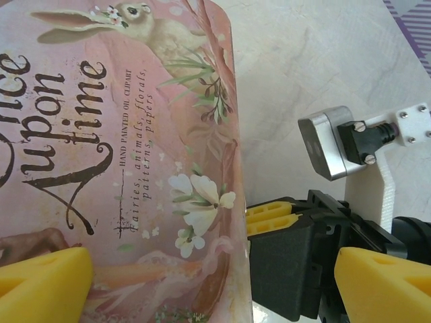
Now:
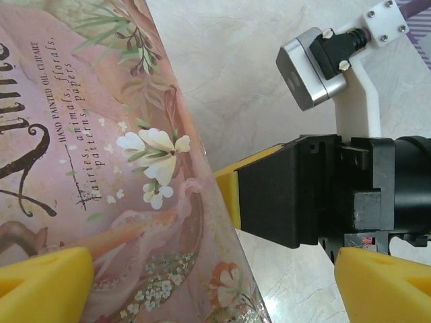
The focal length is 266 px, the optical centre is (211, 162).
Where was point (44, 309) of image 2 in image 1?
on the gripper
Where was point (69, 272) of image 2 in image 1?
on the gripper
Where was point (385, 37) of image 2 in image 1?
[413, 139]
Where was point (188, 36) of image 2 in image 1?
hidden
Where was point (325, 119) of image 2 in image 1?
hidden
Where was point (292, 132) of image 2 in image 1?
[295, 180]
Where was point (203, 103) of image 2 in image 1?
hidden
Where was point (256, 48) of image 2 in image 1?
[257, 85]
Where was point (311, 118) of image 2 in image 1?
hidden
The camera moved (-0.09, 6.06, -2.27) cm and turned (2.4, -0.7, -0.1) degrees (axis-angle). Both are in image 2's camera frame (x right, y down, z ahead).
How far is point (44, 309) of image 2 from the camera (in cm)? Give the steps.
Same point in image 1: it moves with the camera, so can't triangulate
Estimated depth ≈ 6.8 cm
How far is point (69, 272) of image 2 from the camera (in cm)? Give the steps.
Same point in image 1: it moves with the camera, so can't triangulate
Estimated depth ≈ 7.9 cm
